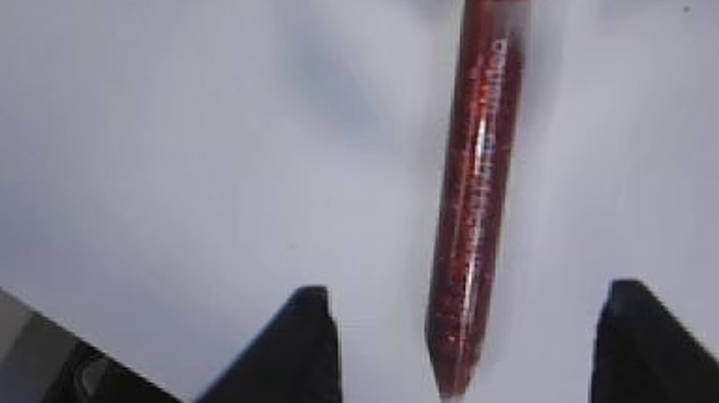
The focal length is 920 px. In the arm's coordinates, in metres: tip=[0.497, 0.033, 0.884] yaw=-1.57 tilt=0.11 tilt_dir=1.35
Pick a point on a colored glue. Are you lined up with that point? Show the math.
Colored glue: at (485, 134)
Going straight down, the gripper lands at: (494, 91)
Offset right in the image ≈ -0.002 m
Offset up in the image ≈ -0.009 m
Image right, in the arm's axes = (cos(yaw), sin(yaw)) = (cos(-1.57), sin(-1.57)) = (0.001, -1.000)
Image up, in the arm's axes = (-sin(yaw), cos(yaw)) = (1.000, 0.001)
Move = offset right × image right + offset up × image up = -0.002 × (0.001, -1.000) + (-0.009) × (1.000, 0.001) = (-0.009, 0.002) m
Target = tip + move = (0.497, 0.033) + (-0.009, 0.002) = (0.488, 0.035) m
Length of the move = √((-0.009)² + 0.002²) = 0.009 m
Lined up (within 0.02 m)? 0.009 < 0.02, so yes
